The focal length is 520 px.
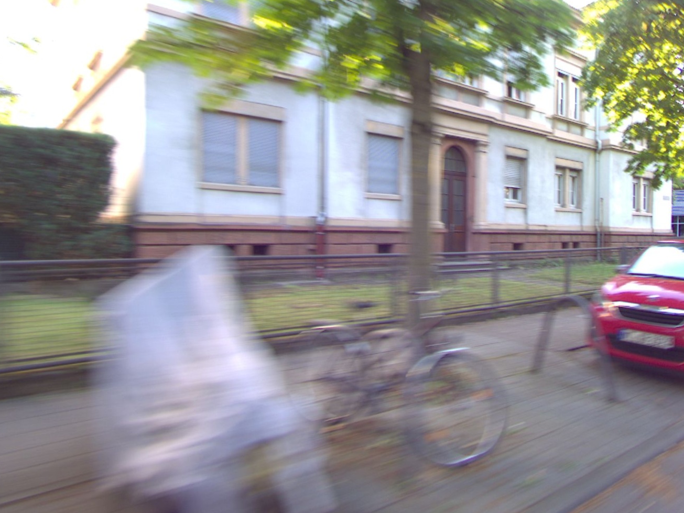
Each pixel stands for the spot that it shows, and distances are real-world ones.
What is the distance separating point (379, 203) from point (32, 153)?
775 centimetres

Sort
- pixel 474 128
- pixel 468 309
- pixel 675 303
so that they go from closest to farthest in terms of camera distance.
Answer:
pixel 675 303 < pixel 468 309 < pixel 474 128

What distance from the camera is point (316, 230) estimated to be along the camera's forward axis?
13114 mm

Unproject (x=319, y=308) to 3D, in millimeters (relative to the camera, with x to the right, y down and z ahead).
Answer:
(-312, 741, 7884)

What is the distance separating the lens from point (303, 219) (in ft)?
42.6

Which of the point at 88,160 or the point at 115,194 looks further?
the point at 115,194

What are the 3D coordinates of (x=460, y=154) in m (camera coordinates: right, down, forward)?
(3.81, -3.14, 16.20)

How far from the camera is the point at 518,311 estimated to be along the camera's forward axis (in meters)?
8.51

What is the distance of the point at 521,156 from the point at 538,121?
4.62 feet

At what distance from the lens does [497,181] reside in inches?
658

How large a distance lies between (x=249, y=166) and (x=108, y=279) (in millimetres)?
3776

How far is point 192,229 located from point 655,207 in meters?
21.0

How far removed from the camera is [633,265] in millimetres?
5912

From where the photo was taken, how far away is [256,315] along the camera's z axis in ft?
24.4

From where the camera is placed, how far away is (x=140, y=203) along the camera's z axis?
10967mm

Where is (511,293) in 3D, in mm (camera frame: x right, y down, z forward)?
(3403, 717, 10169)

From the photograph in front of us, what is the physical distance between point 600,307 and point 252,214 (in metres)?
8.59

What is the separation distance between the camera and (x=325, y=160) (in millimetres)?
13214

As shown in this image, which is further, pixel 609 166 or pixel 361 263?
pixel 609 166

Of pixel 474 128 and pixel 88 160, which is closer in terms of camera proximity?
pixel 88 160

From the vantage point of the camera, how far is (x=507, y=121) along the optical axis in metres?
16.7

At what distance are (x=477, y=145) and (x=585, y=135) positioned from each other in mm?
6909

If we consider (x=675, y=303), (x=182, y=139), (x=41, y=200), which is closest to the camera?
(x=675, y=303)
